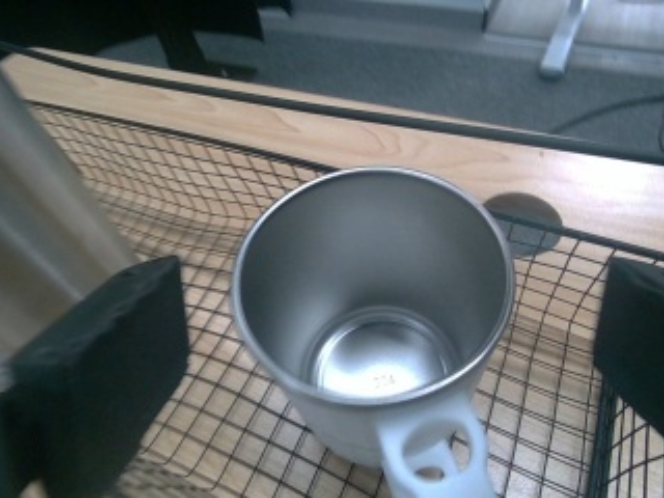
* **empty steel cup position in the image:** (378, 258)
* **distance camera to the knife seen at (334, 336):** No knife visible
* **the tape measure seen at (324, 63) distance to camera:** Not in the image
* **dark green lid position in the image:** Not in the image
